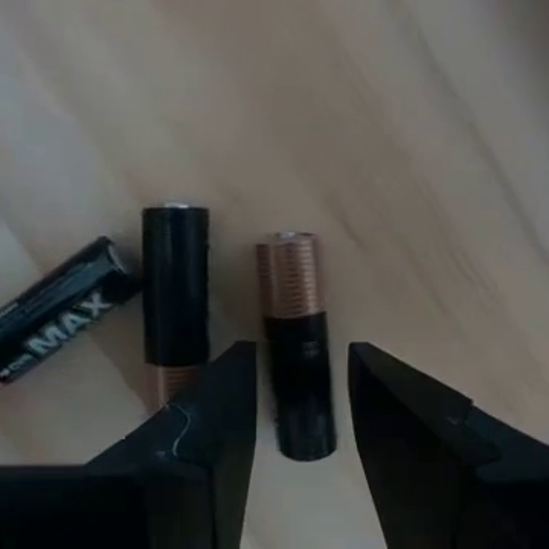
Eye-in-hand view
- To shift the view from the copper-and-black battery at pixel (292, 343) toward the black battery at pixel (174, 290), should the camera pan right or left?
- left
- If I crop a thin strip at a time from the right side, which of the red-and-black battery at pixel (28, 349) or the copper-and-black battery at pixel (292, 343) stays in the picture longer?
- the red-and-black battery
- If a vertical line through the gripper splits the frame and I delete the piece lacking the red-and-black battery at pixel (28, 349), is it the right or left piece that gets deleted?
- right
- Which side edge of the image is the black battery at pixel (174, 290) close to, left or right?
- left
